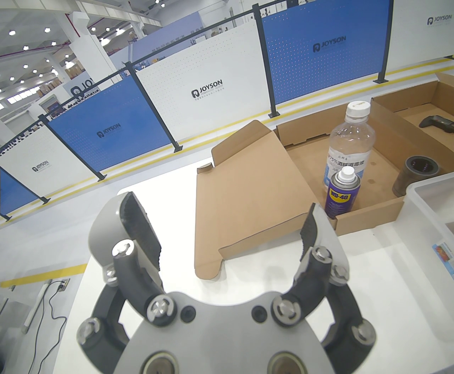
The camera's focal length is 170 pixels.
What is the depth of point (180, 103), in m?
2.166
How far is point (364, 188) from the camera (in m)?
0.342
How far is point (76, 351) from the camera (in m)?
0.310
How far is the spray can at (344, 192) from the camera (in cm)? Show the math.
Real size ≈ 4.3 cm
Edges: (328, 187), (355, 197)
Apparent size = √((355 - 328)² + (197 - 187)²) = 29 px
Depth = focal length × real size / apparent size = 170 × 4.3 / 29 = 25.2 cm
